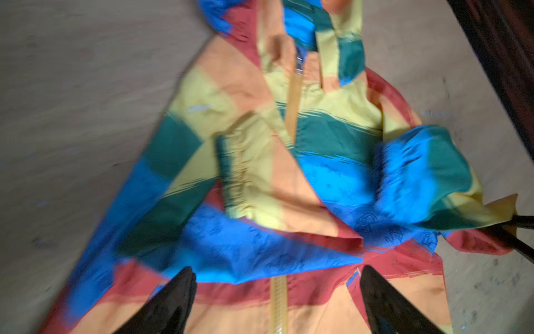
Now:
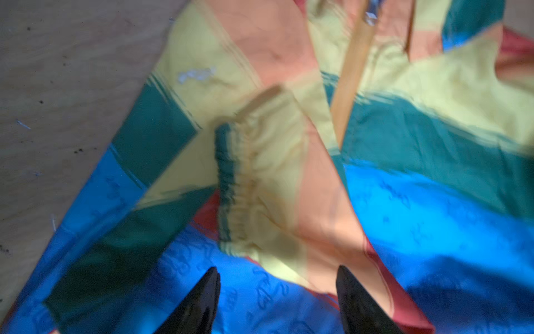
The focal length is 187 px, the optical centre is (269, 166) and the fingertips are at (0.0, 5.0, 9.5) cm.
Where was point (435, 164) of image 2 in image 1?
[351, 150]
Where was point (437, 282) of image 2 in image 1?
[365, 219]
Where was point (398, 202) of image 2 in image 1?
[333, 174]
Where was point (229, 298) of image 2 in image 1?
[234, 253]
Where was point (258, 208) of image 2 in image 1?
[248, 184]
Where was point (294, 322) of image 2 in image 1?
[281, 256]
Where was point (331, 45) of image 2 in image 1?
[278, 86]
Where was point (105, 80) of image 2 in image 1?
[135, 116]
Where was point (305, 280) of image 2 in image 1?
[284, 225]
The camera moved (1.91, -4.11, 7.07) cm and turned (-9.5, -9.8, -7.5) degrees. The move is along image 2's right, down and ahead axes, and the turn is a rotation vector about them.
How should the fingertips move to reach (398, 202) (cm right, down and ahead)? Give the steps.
Match in image 1: (333, 174)
Lens distortion: small
Without the rotation = (333, 174) rotated by (9.5, 9.8, 7.5) degrees = (372, 154)
Shift in y = 154 - 202 = -48 px
Pixels from centre = 154 - 166 = -12 px
Depth = (focal length * move down - pixels from centre * move ahead) / shift = (187 * (-4.11) - (-12) * 7.07) / (-48) = (-768.57 - (-84.84)) / (-48) = -683.73 / (-48) = 14.2 cm
Right of the camera ~ 9.8 cm
Down from the camera ~ 2.5 cm
Offset = (right, down, depth) - fingertips = (9.8, 2.5, 14.2) - (0.0, 5.0, 9.5) = (9.8, -2.5, 4.7) cm
Would the fingertips close on that exact spot? no
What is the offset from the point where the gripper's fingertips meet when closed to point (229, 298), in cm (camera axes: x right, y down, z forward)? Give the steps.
Match in image 1: (234, 253)
Lens distortion: small
Without the rotation = (234, 253) rotated by (9.5, 9.8, 7.5) degrees = (259, 214)
Shift in y = 214 - 298 = -84 px
Pixels from centre = 214 - 166 = 48 px
Depth = (focal length * move down - pixels from centre * move ahead) / shift = (187 * (-4.11) - 48 * 7.07) / (-84) = (-768.57 - 339.36) / (-84) = -1107.93 / (-84) = 13.2 cm
Right of the camera ~ -2.9 cm
Down from the camera ~ 8.7 cm
Offset = (right, down, depth) - fingertips = (-2.9, 8.7, 13.2) - (0.0, 5.0, 9.5) = (-2.9, 3.7, 3.7) cm
Would the fingertips close on that exact spot? no
